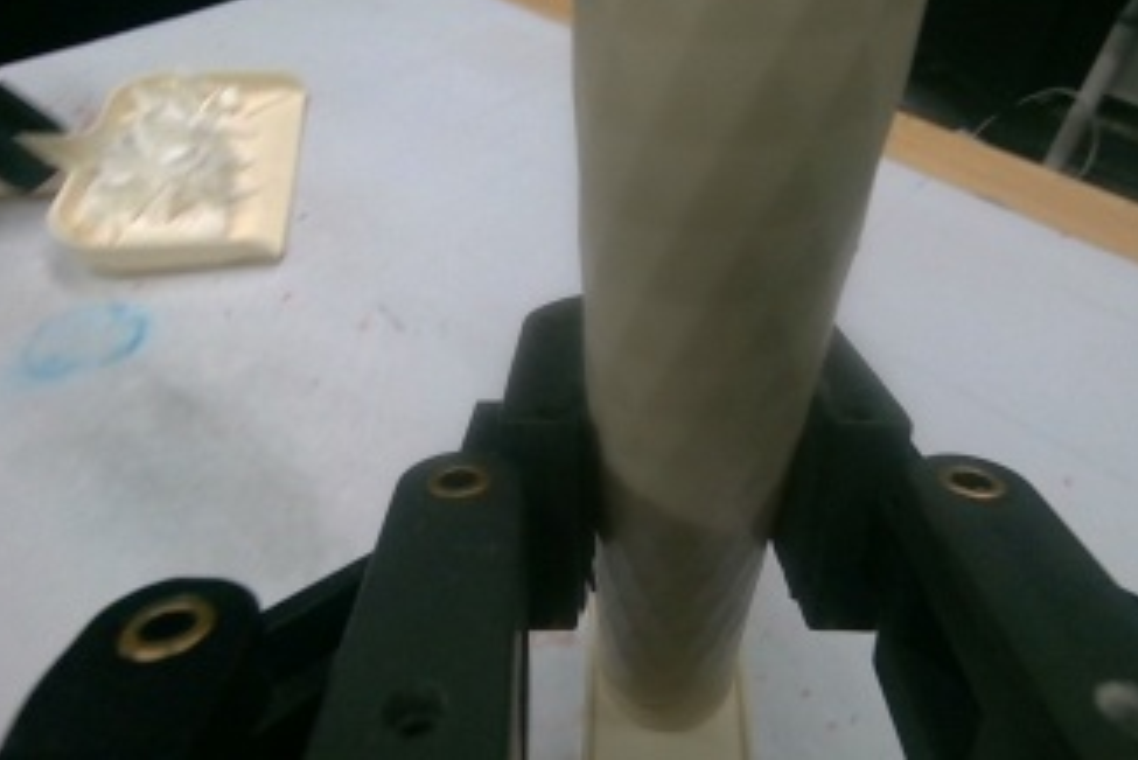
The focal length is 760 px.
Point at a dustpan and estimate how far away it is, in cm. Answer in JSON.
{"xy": [187, 166], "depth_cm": 40.1}
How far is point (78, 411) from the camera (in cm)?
30.5
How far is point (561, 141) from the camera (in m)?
0.461
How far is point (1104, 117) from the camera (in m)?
1.545
